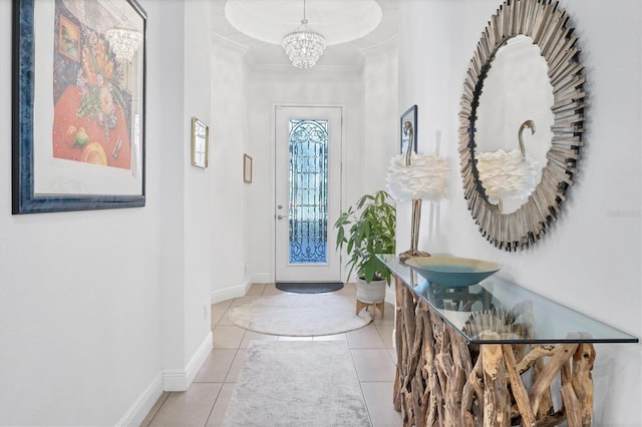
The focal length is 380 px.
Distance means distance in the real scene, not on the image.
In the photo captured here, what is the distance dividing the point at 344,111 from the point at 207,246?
2.99 m

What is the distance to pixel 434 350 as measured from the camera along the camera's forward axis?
1.61 metres

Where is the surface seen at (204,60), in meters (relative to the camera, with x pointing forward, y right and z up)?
(2.71, -0.83, 1.08)

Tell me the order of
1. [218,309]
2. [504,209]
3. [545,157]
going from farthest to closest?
[218,309] > [504,209] > [545,157]

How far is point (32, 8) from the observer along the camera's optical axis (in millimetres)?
1146

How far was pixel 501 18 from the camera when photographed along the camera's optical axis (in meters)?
1.50

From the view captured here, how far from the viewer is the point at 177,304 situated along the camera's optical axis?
229 centimetres

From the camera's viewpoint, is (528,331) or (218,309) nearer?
(528,331)

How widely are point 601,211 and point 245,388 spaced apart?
2.09m

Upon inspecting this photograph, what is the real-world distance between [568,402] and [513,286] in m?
0.48

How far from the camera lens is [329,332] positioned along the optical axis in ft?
10.9

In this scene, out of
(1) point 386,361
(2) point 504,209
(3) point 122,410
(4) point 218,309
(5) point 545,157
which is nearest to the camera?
(5) point 545,157

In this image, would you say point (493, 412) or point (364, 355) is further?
point (364, 355)

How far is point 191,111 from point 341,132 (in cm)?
290

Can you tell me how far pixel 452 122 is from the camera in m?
2.03

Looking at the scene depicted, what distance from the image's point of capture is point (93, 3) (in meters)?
1.51

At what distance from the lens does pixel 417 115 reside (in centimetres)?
252

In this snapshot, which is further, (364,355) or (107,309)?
(364,355)

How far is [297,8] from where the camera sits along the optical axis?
4.00 metres

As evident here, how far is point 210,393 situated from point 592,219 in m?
2.15

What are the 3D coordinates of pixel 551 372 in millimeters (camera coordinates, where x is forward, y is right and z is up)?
(1028, 619, -428)

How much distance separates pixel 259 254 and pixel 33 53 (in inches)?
159

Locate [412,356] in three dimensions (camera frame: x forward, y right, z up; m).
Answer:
(1.78, 0.43, -0.67)
